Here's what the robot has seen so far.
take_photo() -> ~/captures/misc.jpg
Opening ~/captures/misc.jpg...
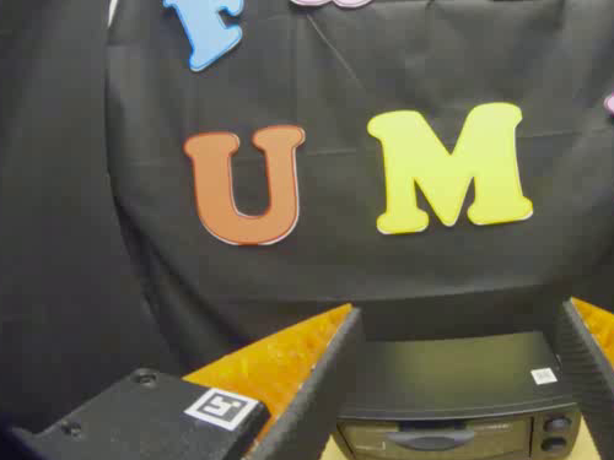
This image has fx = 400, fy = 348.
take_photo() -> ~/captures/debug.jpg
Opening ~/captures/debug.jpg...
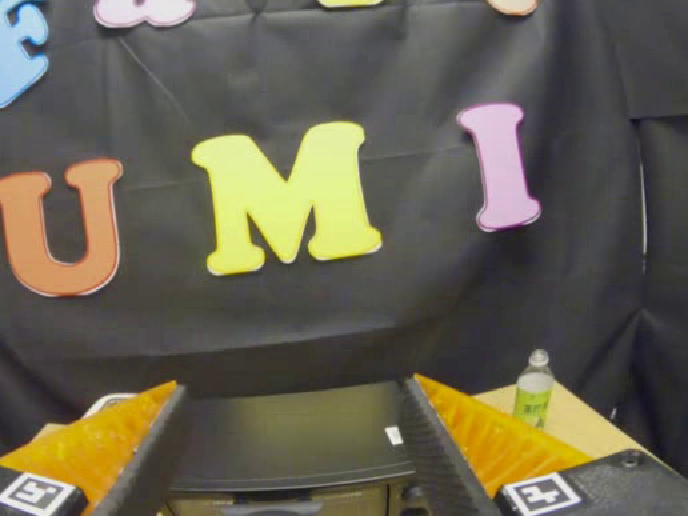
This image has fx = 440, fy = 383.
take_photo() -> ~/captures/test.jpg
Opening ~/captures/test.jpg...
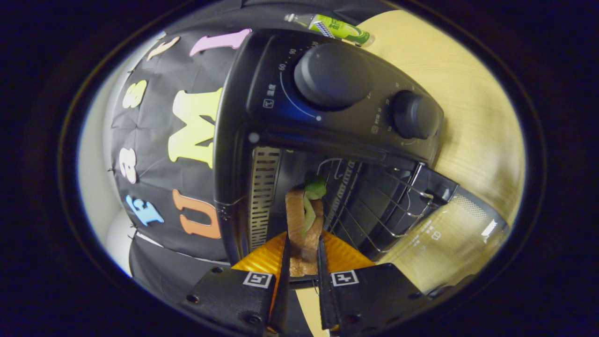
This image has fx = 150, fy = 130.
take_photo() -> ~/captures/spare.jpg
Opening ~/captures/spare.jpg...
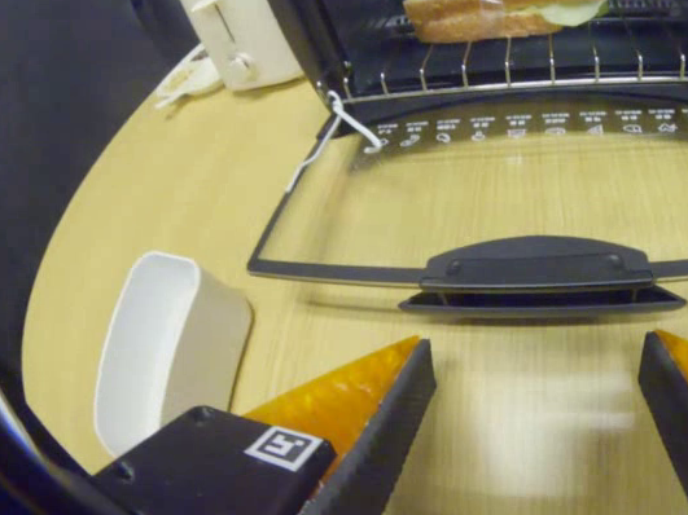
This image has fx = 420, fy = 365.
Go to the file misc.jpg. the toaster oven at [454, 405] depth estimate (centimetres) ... 45.3
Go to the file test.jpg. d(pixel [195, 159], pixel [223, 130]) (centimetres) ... 60.7
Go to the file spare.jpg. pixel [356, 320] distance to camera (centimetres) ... 20.4
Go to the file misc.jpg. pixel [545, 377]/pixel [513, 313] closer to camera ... pixel [545, 377]
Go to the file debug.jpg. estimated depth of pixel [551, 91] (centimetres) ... 90.5
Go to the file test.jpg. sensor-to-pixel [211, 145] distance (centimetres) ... 50.1
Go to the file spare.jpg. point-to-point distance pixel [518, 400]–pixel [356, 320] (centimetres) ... 8.5
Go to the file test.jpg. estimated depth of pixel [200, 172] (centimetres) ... 53.1
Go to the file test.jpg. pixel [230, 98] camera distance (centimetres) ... 5.7
